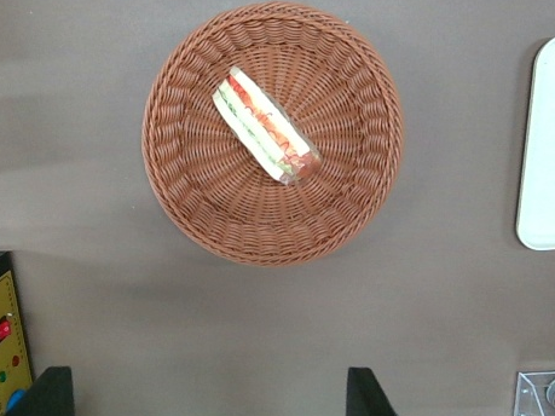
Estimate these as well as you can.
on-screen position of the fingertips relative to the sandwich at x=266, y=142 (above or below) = Below.
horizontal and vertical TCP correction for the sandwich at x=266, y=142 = Right: 1 inch and up: 3 inches.
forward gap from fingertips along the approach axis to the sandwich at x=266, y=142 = 13 inches.
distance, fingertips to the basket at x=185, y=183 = 17 inches.
